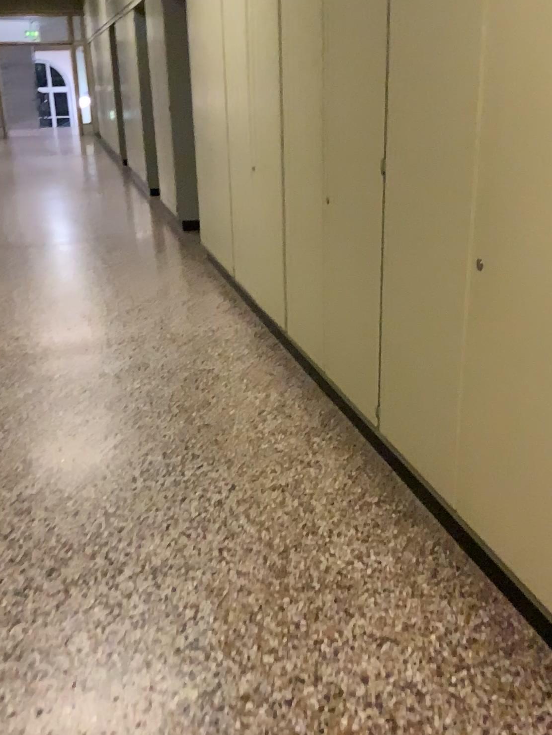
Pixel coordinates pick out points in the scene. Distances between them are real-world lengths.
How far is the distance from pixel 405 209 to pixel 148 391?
5.84ft

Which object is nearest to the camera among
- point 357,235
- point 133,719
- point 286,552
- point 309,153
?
point 133,719

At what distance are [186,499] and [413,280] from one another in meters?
1.14

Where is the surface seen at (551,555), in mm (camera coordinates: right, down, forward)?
(685, 468, 1960)

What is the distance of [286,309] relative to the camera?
13.2 ft

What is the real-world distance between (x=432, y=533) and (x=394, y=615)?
0.44 meters

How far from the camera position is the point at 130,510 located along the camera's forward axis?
2839 millimetres

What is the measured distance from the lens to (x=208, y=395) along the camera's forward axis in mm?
3792

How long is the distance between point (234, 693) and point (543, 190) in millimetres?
1432

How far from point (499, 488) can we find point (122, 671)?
112cm

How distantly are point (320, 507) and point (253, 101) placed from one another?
240 centimetres

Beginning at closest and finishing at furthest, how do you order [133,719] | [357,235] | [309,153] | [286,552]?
1. [133,719]
2. [286,552]
3. [357,235]
4. [309,153]

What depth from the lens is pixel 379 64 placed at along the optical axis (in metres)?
2.63

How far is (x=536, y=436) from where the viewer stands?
195 centimetres

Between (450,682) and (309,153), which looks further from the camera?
(309,153)

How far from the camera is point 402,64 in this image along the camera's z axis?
2455 millimetres

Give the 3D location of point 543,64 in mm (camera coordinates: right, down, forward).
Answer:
(597, -677, 1746)

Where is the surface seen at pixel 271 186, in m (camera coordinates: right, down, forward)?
(-0.02, -0.93, 4.05)

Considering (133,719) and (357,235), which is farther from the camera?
(357,235)

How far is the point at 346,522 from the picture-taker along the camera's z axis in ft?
8.92

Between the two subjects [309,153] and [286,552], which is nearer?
[286,552]

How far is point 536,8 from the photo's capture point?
5.78ft

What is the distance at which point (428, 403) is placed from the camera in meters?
2.56
